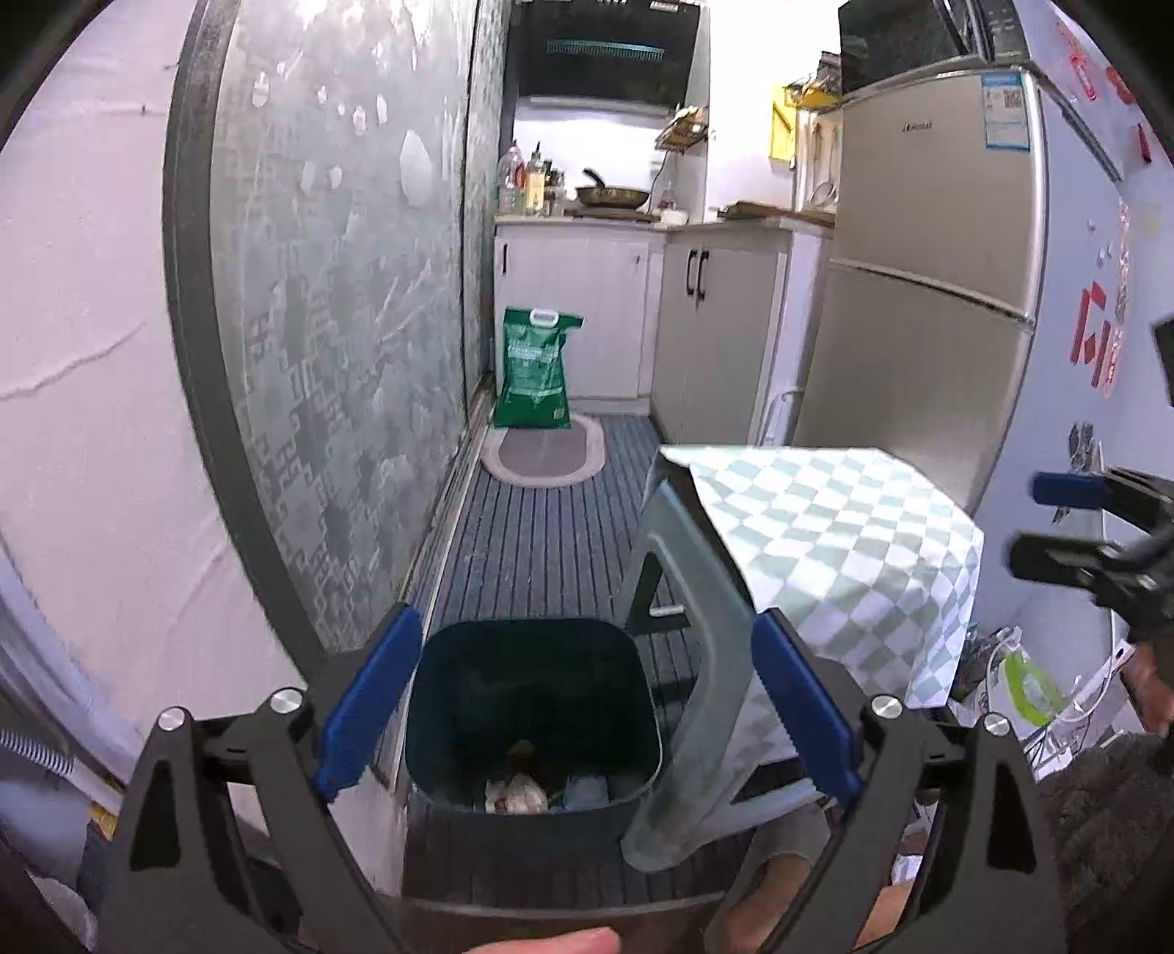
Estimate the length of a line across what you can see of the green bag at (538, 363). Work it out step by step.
True size ~ 41.4 cm
Edges: (532, 427), (544, 310)
Apparent size = sqrt((544 - 532)**2 + (427 - 310)**2) = 118 px
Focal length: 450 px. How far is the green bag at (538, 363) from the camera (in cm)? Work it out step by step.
Depth = focal length * true size / apparent size = 450 * 41.4 / 118 = 157.9 cm
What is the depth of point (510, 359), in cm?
147.3
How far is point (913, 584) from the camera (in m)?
0.28
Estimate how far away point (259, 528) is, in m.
0.29
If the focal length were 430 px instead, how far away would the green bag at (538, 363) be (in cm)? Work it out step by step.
Depth = focal length * true size / apparent size = 430 * 41.4 / 118 = 150.9 cm
